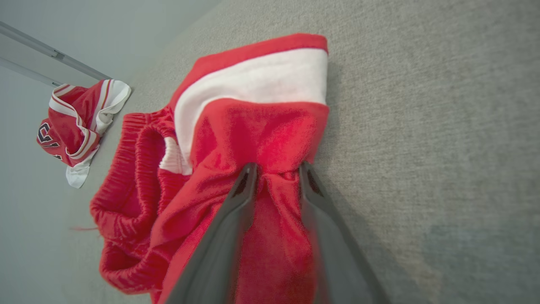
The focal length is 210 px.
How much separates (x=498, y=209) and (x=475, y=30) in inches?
3.00

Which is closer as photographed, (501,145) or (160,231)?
(501,145)

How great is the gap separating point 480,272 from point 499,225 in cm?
1.7

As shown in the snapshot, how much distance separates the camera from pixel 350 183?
0.098 metres

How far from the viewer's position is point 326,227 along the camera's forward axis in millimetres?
66

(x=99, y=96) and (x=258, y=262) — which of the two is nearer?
(x=258, y=262)

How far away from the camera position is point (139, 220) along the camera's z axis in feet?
0.372

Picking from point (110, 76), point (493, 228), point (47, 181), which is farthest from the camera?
point (110, 76)

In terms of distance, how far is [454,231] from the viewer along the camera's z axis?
0.073 metres

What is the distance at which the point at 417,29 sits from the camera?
10.1cm

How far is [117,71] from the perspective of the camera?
0.853 m

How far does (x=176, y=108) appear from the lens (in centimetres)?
11.4

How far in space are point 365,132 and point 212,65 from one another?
85 mm

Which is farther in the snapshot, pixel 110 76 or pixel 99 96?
pixel 110 76

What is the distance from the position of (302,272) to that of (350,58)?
11.3 cm

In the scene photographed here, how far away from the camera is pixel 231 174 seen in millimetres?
97

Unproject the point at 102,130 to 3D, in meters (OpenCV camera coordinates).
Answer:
(-0.299, -0.037, 0.363)

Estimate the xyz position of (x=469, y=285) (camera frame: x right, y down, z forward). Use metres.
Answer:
(0.069, 0.046, 0.067)

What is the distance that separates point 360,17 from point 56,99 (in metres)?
0.463

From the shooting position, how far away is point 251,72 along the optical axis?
9.9cm

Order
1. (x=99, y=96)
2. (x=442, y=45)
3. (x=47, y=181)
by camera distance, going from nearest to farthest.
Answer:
(x=442, y=45)
(x=99, y=96)
(x=47, y=181)

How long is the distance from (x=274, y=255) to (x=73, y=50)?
108.2 centimetres

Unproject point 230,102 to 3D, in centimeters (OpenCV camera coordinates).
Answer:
(-1.8, -2.2, 9.4)
